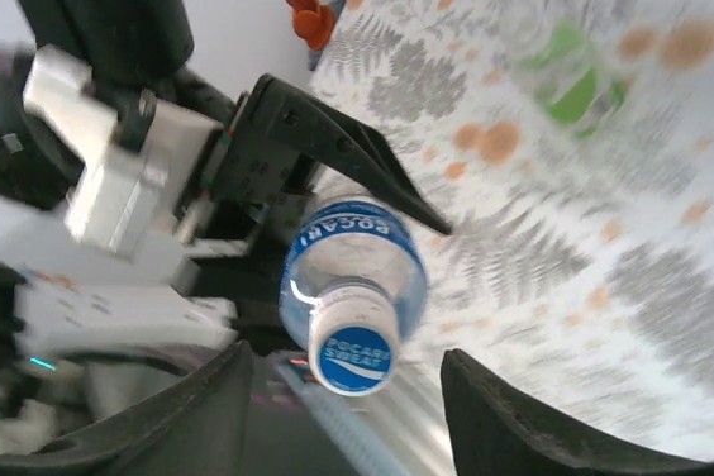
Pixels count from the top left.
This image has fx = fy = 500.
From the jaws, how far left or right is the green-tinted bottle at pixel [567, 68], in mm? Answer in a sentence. The lateral offset of the green-tinted bottle at pixel [567, 68] from the gripper fingertips is 158 mm right.
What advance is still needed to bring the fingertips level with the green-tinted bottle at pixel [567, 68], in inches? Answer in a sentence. In the gripper's forward direction, the gap from the tips to the green-tinted bottle at pixel [567, 68] measures 10.9 in.
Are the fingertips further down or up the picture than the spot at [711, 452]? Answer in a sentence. In the picture, the fingertips appear further up.
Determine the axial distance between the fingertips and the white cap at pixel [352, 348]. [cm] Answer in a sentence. Measured along the approach axis, the fingertips are short of the white cap at pixel [352, 348] by 0.7 cm.
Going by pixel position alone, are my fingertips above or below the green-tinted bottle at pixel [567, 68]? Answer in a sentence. In the frame, the fingertips are below the green-tinted bottle at pixel [567, 68].
